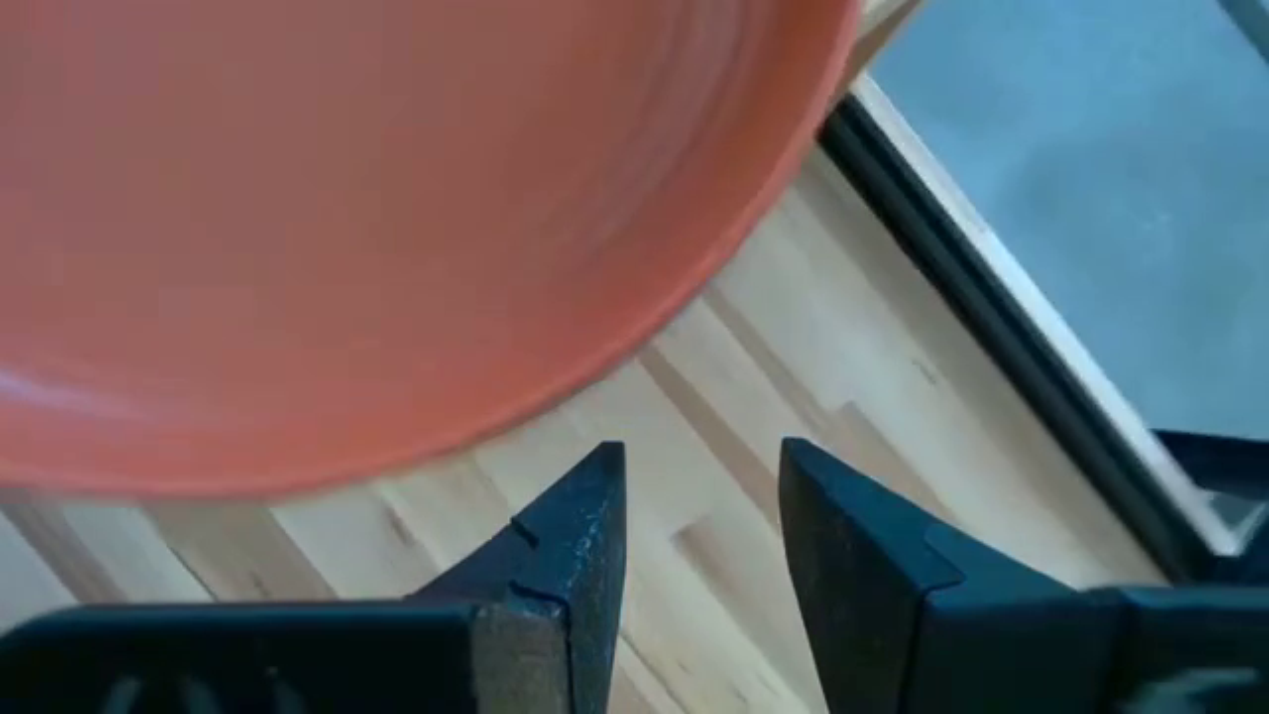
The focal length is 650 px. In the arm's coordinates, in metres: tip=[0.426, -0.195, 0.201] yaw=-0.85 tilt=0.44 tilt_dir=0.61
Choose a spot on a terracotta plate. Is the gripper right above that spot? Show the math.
Terracotta plate: pixel (397, 199)
Going straight down, the gripper lands at: (646, 429)
Offset right in the picture ≈ -0.056 m
Offset up in the picture ≈ 0.048 m
Picture right, in the arm's axes = (cos(yaw), sin(yaw)) = (cos(-0.85), sin(-0.85)) = (0.660, -0.751)
Picture up, in the arm's axes = (-sin(yaw), cos(yaw)) = (0.751, 0.660)
Move = offset right × picture right + offset up × picture up = -0.056 × (0.660, -0.751) + 0.048 × (0.751, 0.660) = (-0.001, 0.074) m
New position = tip + move = (0.426, -0.195) + (-0.001, 0.074) = (0.425, -0.121) m
Length of the move = √((-0.001)² + 0.074²) = 0.074 m
Lined up (within 0.02 m)? 0.074 ≥ 0.02, so no
